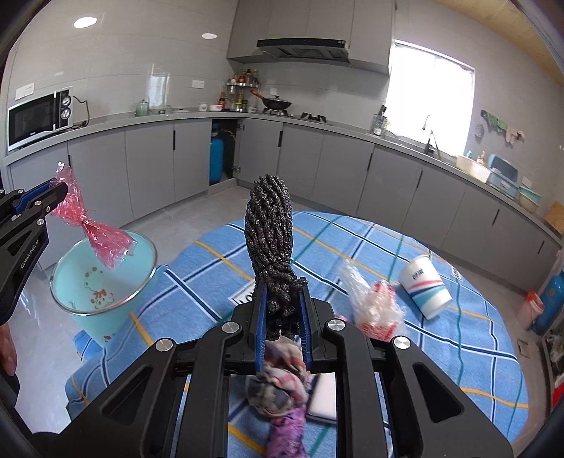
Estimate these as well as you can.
* **point 243,299 camera distance:** 0.27 metres
* **crinkled pink cellophane wrapper (x, y):** 93,229
